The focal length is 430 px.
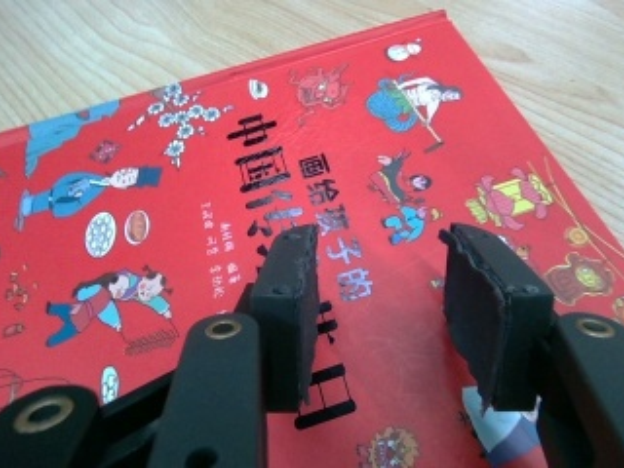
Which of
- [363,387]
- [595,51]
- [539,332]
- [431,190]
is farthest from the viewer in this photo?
[595,51]

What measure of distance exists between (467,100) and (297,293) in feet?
0.365

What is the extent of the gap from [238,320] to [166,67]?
172 millimetres

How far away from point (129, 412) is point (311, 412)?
0.051 metres

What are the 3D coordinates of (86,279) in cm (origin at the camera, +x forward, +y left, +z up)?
(13.4, 6.7, -1.4)

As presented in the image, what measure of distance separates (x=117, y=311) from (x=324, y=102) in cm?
9.8

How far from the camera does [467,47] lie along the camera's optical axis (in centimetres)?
16.1

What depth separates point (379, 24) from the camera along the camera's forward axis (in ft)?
0.637

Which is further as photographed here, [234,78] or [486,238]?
[234,78]

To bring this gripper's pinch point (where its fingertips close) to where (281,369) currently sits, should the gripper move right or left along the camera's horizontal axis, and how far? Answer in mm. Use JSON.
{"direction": "left", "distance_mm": 23}

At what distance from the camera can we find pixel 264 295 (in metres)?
0.069

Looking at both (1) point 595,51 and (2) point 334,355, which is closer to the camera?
(2) point 334,355

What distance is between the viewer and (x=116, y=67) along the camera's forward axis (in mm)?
209

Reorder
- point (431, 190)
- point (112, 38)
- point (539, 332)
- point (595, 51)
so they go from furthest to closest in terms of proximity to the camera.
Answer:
point (112, 38)
point (595, 51)
point (431, 190)
point (539, 332)

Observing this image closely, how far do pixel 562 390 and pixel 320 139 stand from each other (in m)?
0.109

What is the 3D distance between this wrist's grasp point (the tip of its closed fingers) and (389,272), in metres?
0.008

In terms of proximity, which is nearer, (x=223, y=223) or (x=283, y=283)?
(x=283, y=283)

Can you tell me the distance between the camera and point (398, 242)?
12.1cm

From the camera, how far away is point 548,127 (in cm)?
14.8

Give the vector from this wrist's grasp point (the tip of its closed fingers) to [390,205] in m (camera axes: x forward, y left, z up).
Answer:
(0.017, -0.006, 0.015)

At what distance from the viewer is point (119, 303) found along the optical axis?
12.7 centimetres

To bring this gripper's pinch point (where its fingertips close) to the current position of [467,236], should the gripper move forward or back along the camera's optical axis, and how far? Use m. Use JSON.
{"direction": "back", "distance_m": 0.026}

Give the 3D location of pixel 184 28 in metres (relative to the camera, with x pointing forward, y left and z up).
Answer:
(0.218, 0.063, 0.103)

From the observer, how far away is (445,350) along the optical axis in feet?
0.341

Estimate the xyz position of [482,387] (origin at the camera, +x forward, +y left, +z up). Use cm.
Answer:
(7.5, -3.1, -2.8)

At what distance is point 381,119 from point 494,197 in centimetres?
4.9

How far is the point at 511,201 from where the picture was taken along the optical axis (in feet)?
0.400
